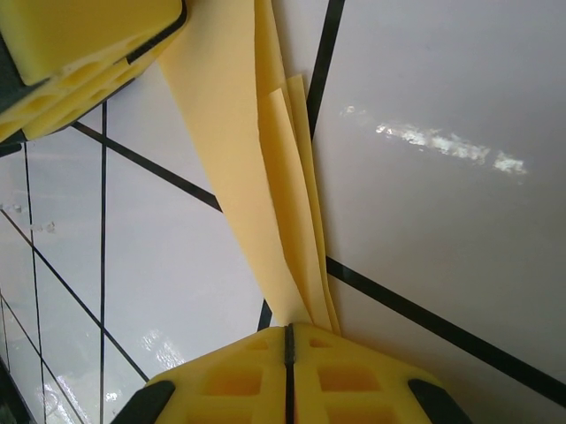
(1) Point x=46, y=209: more than 40 cm from the lens or not? Return a boolean.
Solution: false
(2) Find the distance between point x=348, y=54 and point x=302, y=144. Use cm. Number only.
Solution: 2.2
(3) Checking: how far is point x=116, y=342 from point x=372, y=268? Use cm. Number only.
Solution: 15.3
(4) Say how far point x=46, y=209 is from point x=428, y=69. Use cm. Number only.
Solution: 22.2
